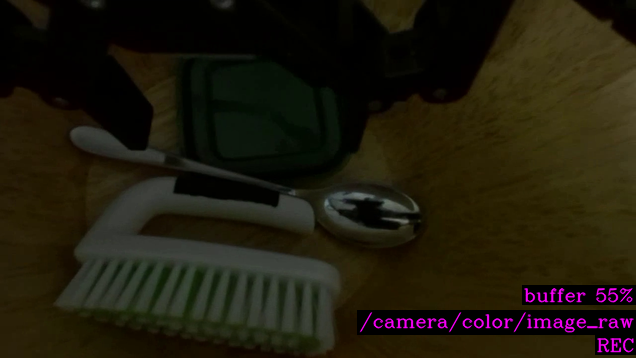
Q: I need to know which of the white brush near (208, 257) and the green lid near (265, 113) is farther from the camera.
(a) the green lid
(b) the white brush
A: a
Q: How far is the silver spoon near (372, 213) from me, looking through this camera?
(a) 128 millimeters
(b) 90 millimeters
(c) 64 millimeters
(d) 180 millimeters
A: d
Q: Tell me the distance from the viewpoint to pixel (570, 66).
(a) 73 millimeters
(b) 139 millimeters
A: b
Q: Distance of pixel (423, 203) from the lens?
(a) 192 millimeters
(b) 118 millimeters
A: a
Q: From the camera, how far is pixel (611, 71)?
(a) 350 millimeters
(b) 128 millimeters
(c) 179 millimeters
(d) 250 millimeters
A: b
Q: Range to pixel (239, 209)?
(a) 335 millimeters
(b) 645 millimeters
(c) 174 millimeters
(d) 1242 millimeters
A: c
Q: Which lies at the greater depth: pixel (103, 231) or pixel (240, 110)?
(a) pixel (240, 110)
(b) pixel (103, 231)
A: a
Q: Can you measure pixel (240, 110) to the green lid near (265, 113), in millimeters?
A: 13 millimeters
